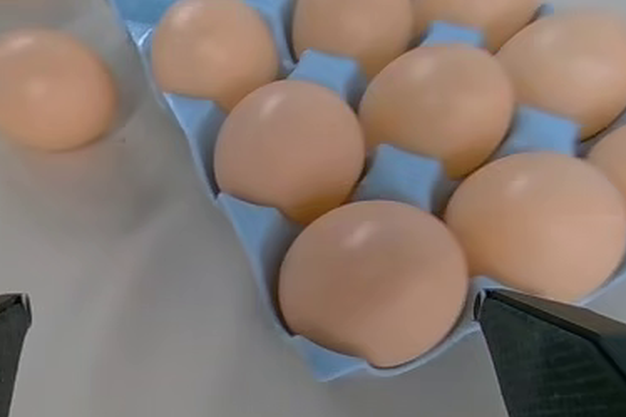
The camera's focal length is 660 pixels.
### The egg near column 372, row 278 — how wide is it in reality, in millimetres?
43 millimetres

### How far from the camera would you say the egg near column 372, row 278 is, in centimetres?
15.0 centimetres

